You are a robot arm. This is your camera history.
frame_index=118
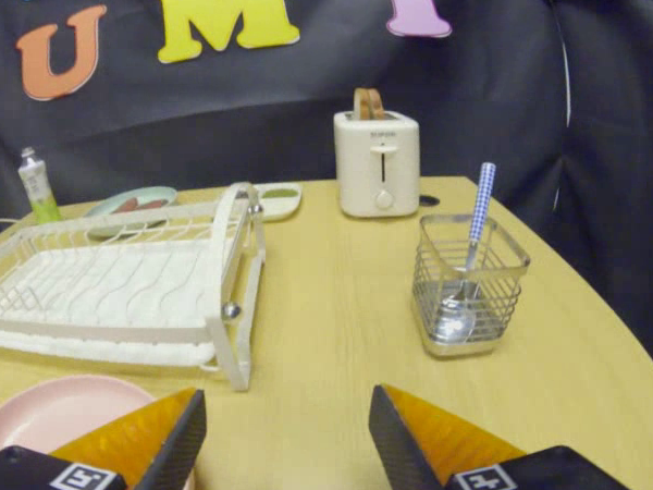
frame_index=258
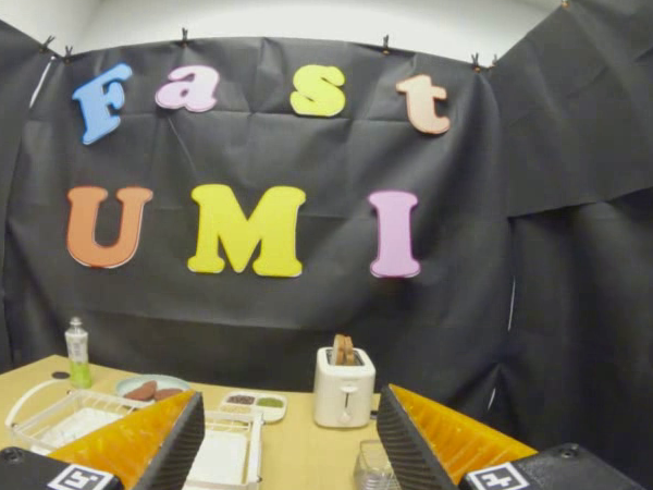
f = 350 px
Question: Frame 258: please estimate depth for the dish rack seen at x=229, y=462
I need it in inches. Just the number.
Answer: 18.6

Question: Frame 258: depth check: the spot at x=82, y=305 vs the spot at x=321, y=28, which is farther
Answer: spot at x=321, y=28

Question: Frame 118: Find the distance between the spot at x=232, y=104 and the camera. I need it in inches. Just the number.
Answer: 29.0

